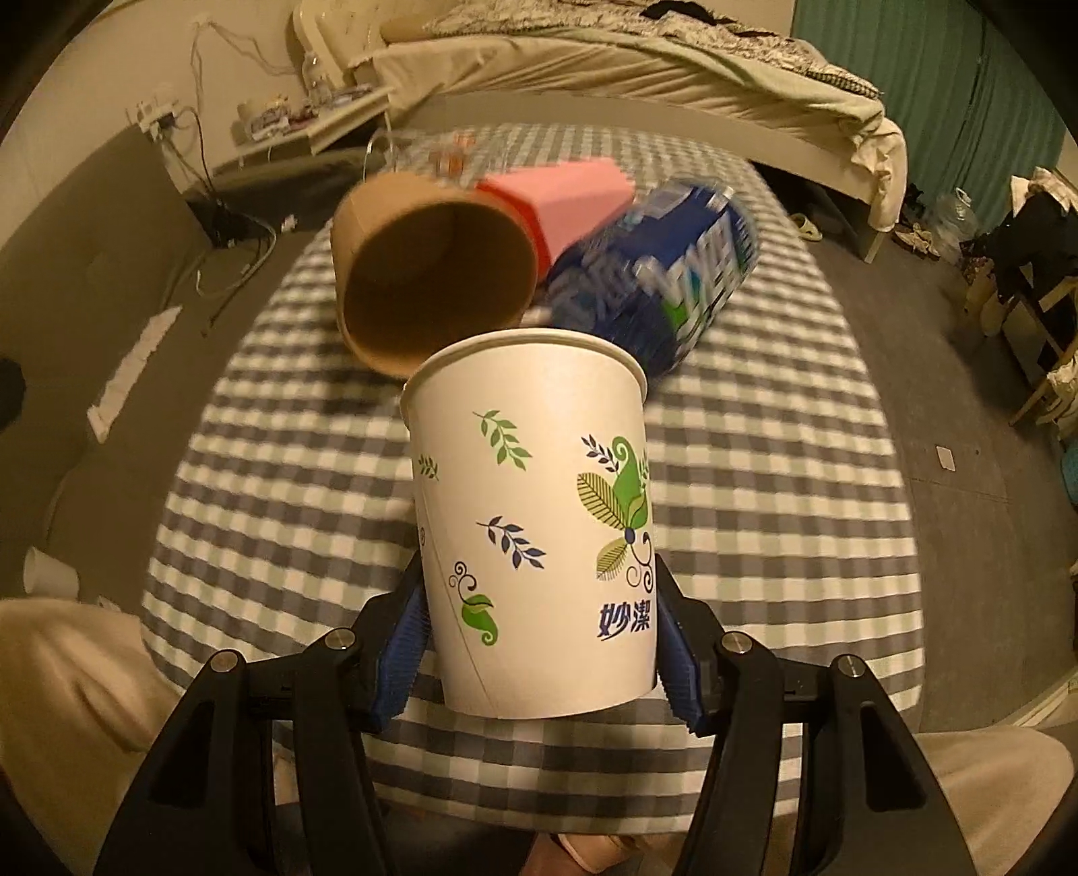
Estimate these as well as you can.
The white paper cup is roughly 53 mm across.
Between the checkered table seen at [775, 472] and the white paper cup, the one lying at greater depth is the checkered table.
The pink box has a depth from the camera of 181 mm.
